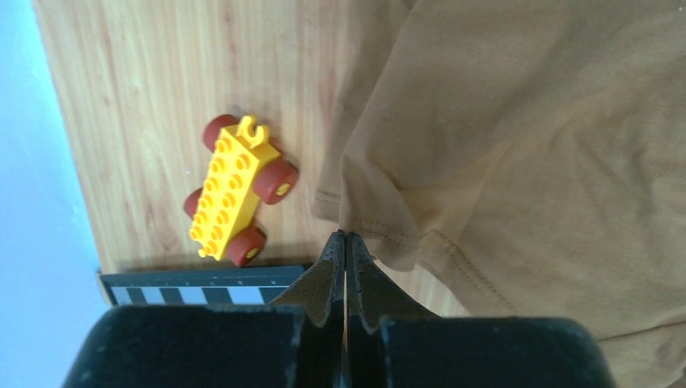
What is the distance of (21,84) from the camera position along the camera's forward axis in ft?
1.132

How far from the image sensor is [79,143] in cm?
35.9

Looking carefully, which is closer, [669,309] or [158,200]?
[669,309]

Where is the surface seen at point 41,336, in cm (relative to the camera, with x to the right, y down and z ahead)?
(-36.7, 16.6, 41.3)

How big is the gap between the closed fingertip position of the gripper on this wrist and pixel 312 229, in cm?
8.4

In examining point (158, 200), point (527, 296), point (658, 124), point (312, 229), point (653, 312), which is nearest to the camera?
point (658, 124)

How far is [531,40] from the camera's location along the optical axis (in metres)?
0.136

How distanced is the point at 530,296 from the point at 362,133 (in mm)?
120

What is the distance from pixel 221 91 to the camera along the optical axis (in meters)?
0.233

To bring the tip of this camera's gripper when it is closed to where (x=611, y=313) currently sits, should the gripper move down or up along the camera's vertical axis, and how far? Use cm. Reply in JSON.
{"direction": "down", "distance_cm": 3.6}

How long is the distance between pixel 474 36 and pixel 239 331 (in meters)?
0.150

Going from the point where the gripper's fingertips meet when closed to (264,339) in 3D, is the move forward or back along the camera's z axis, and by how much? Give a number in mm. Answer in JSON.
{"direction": "back", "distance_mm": 117}

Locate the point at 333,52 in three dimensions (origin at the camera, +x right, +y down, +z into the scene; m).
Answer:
(-0.008, -0.076, 0.183)

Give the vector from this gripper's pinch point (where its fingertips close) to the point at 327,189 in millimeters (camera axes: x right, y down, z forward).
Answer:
(-12, -22, 58)

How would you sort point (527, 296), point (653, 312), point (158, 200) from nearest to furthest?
1. point (653, 312)
2. point (527, 296)
3. point (158, 200)

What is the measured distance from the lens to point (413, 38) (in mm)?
154

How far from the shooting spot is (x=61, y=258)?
41.2cm

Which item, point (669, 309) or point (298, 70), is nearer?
point (669, 309)

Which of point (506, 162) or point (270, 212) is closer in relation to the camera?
point (506, 162)

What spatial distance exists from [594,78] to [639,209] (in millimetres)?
58

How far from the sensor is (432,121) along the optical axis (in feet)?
0.532

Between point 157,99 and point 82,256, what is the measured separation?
288mm

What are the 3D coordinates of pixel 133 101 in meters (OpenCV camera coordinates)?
(-0.179, -0.080, 0.288)

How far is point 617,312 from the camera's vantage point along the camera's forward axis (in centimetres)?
15.7

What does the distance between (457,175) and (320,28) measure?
10.4cm

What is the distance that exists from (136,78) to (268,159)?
15.9 cm

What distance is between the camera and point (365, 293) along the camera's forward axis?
8.4cm
